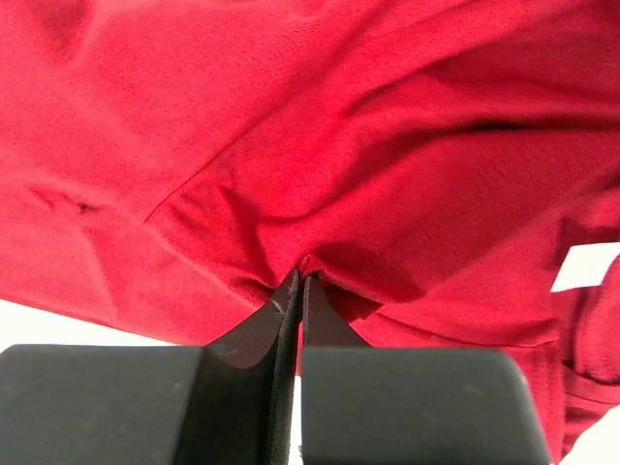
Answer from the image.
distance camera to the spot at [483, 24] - 13 cm
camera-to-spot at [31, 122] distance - 18 cm
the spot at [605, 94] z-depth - 14 cm
